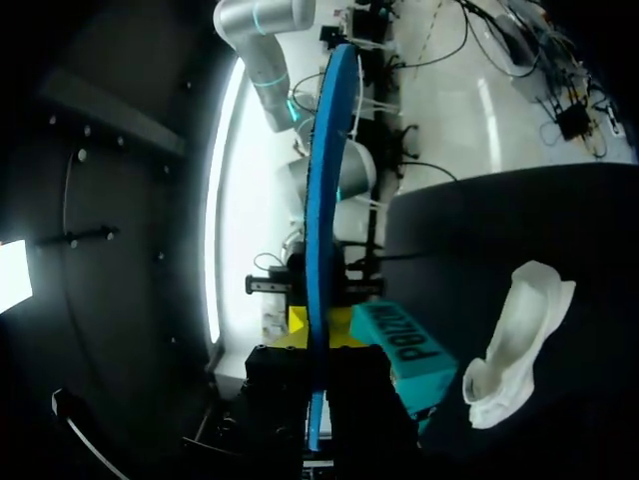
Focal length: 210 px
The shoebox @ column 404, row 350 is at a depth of 0.41 metres.
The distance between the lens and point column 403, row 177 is 2.25 metres.
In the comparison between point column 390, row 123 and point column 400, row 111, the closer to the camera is point column 400, row 111.
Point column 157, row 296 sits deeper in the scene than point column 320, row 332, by 2.41 metres.
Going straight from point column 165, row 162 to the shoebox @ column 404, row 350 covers 3.42 metres.
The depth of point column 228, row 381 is 2.81 metres.
